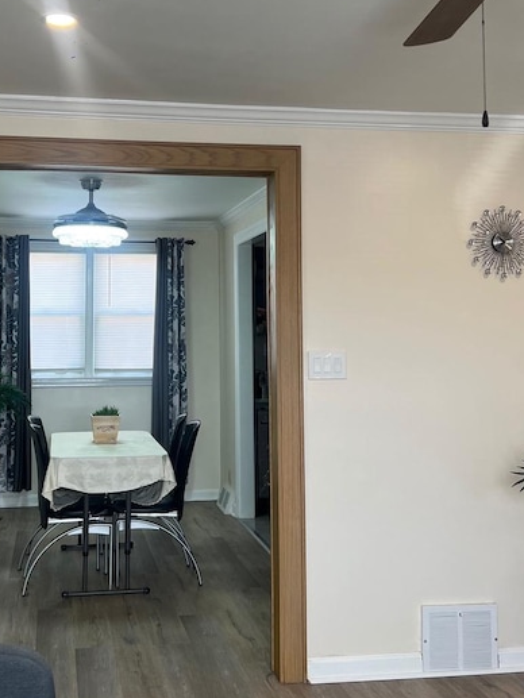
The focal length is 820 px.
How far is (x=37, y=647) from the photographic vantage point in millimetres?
4003

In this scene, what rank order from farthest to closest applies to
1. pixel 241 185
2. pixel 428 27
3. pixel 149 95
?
pixel 241 185 → pixel 149 95 → pixel 428 27

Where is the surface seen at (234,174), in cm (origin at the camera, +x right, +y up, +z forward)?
(-12, 79, 365)

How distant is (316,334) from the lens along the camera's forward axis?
3.68m

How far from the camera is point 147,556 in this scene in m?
5.71

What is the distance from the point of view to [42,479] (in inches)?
197

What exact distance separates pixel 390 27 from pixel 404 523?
7.09 ft

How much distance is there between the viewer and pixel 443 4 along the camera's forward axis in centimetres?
194

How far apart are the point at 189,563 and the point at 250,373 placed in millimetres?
1829

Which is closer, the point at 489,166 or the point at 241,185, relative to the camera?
the point at 489,166

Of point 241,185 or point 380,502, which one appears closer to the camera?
point 380,502

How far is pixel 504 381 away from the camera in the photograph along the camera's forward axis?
12.8ft

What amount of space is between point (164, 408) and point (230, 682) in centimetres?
388

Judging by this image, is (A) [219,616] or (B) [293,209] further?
(A) [219,616]

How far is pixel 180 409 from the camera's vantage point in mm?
7360

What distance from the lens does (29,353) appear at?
7.16 meters

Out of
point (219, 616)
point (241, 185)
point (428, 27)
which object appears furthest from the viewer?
point (241, 185)

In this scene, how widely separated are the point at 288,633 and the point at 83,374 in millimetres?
4264

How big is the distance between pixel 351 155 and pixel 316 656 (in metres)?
2.21

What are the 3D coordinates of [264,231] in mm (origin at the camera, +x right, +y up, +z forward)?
(13, 860, 5948)

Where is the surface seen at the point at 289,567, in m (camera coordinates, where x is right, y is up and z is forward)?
(0.11, -0.94, 3.67)

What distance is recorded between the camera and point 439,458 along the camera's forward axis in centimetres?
383

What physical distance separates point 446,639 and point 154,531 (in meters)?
3.17
